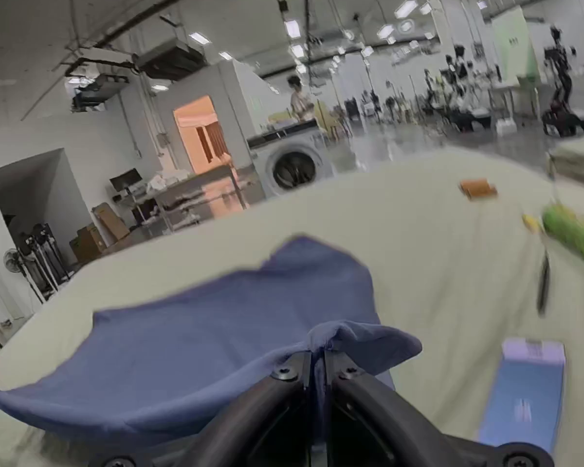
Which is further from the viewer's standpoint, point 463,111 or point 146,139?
point 146,139

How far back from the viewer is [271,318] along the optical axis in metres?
0.404

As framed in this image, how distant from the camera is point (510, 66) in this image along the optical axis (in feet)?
11.185

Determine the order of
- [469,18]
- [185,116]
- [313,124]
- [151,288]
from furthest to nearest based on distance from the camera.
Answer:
[185,116] → [469,18] → [313,124] → [151,288]

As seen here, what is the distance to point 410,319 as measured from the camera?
310mm

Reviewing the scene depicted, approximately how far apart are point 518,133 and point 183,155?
24.679 feet

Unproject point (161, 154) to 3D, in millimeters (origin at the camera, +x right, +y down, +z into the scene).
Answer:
(-3387, -2001, 6523)

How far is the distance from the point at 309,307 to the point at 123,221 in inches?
257.98

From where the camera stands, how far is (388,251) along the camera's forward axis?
0.470 meters

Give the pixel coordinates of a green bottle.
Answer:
(579, 238)

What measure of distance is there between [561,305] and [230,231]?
872mm

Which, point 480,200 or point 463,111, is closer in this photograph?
point 480,200

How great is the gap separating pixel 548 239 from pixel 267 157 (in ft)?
6.709

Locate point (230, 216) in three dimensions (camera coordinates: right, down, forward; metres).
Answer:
(-0.247, -0.069, 1.102)

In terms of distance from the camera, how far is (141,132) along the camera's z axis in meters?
6.150

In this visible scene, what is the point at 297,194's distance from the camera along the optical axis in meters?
1.044

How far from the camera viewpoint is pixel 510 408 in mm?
153

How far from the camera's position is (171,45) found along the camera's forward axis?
466.7cm
